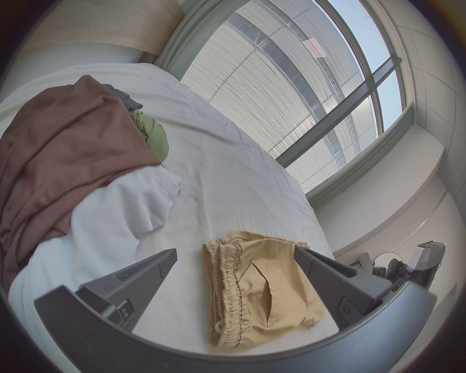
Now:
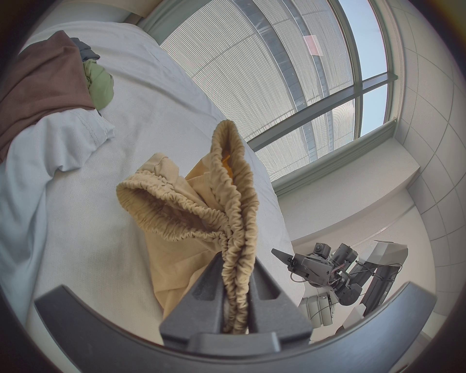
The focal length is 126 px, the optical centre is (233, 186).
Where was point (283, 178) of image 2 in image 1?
[315, 188]
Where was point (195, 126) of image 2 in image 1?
[237, 159]
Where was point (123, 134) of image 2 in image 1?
[188, 182]
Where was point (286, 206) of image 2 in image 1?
[324, 217]
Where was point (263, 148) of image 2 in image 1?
[292, 163]
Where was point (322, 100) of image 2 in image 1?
[340, 103]
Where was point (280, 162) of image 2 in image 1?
[311, 173]
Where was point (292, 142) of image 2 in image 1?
[318, 151]
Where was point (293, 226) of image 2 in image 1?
[332, 237]
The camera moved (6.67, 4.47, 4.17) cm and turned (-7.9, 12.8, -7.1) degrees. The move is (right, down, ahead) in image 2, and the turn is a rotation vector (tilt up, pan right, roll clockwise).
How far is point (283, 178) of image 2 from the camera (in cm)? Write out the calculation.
Same point in image 1: (315, 188)
Lens distortion: too large to triangulate
Depth by eye ≈ 178.5 cm
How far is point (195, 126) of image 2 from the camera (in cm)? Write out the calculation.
Same point in image 1: (237, 159)
Lens distortion: too large to triangulate
Depth by eye ≈ 43.5 cm
